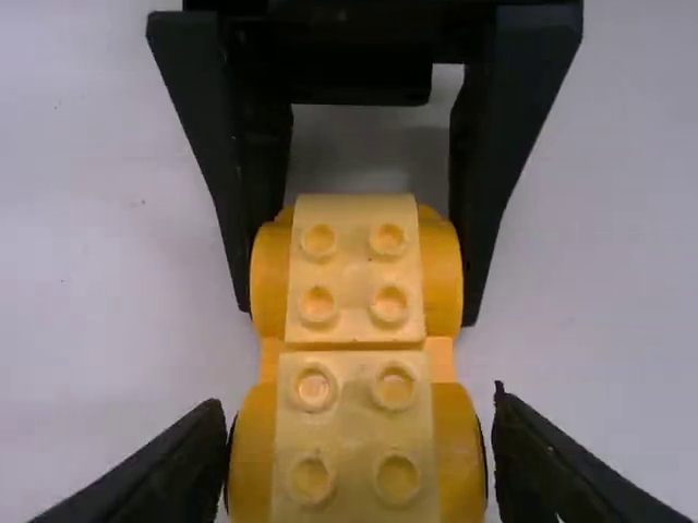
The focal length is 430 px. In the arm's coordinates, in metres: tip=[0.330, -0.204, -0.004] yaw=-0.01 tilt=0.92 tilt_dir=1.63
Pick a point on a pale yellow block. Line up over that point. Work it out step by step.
Pale yellow block: pixel (354, 452)
Going straight down, the gripper lands at: (360, 420)
Gap right in the picture ≈ -0.001 m
Gap up in the picture ≈ -0.007 m
Picture right, in the arm's axes = (cos(yaw), sin(yaw)) = (cos(-0.01), sin(-0.01)) = (1.000, -0.010)
Picture up, in the arm's axes = (-sin(yaw), cos(yaw)) = (0.010, 1.000)
Move = gap right × picture right + gap up × picture up = -0.001 × (1.000, -0.010) + (-0.007) × (0.010, 1.000) = (-0.001, -0.007) m
New position = tip + move = (0.330, -0.204) + (-0.001, -0.007) = (0.329, -0.211) m
Length of the move = √((-0.001)² + (-0.007)²) = 0.007 m
Lined up before moving (within 0.02 m)? 0.007 < 0.02, so yes
